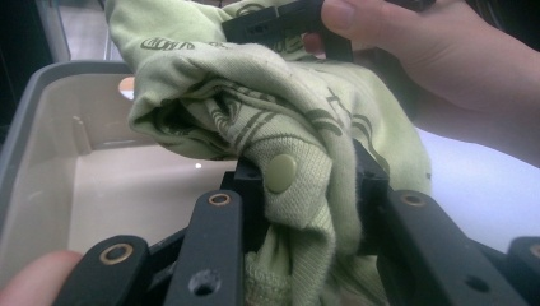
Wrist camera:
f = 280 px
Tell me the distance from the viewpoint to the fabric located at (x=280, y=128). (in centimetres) 8.3 cm
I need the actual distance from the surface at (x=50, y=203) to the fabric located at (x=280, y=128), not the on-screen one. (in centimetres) 18.5 cm
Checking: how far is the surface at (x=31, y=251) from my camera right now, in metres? 0.136 m
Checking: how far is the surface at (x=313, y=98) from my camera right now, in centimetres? 8.4 cm
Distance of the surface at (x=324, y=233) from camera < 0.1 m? yes
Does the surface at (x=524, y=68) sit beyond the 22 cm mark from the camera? no
